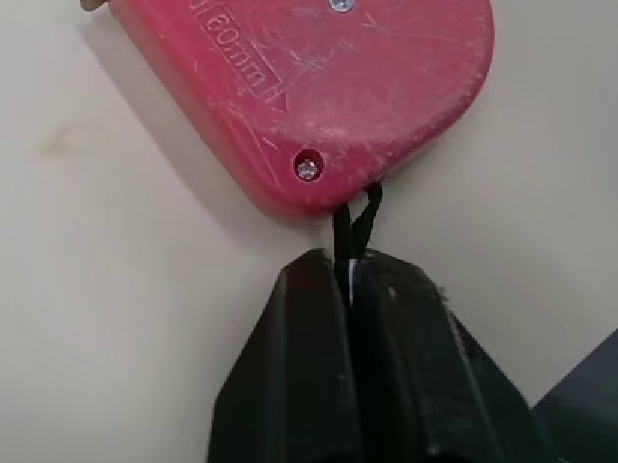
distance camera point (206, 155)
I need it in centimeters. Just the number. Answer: 10.3
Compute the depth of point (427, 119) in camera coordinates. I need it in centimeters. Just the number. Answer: 9.2
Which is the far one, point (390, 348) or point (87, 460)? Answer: point (87, 460)
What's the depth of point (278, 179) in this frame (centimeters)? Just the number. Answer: 8.8
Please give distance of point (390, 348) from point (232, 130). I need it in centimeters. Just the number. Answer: 4.0
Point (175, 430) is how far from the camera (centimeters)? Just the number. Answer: 9.3
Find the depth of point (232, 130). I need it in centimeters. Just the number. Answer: 8.8
